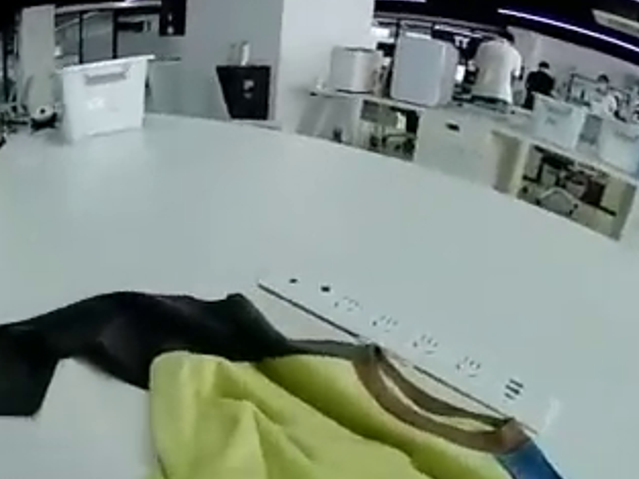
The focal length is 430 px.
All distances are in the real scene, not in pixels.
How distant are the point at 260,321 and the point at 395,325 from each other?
0.415 feet

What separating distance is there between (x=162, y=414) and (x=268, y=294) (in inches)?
7.28

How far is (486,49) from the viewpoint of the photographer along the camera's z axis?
3.815m

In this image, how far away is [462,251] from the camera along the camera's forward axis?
21.47 inches

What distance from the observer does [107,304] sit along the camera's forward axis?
337mm

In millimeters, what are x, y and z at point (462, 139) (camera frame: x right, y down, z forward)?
(731, -545, 2124)

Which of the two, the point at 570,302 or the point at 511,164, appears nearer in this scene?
the point at 570,302

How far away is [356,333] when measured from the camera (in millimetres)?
361

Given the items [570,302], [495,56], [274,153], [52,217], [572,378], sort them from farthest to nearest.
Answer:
[495,56], [274,153], [52,217], [570,302], [572,378]

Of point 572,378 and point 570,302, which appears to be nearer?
point 572,378

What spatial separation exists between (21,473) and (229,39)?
9.929 ft

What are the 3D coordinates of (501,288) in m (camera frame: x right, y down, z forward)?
(0.210, 0.049, 0.466)

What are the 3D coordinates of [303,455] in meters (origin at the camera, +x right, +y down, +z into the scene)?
(-0.009, 0.125, 0.228)

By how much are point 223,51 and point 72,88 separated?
2.017 m

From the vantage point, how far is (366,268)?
0.475m

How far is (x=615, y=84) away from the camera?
4698 mm

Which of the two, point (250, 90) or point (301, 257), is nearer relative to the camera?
point (301, 257)

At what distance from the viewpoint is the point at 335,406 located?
0.874 feet

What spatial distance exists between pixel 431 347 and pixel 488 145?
1993mm

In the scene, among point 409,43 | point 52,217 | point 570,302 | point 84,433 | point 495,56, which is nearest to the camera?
point 84,433

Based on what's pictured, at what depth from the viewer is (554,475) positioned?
223mm

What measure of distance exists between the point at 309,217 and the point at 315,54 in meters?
2.522

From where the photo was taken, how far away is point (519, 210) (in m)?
0.750
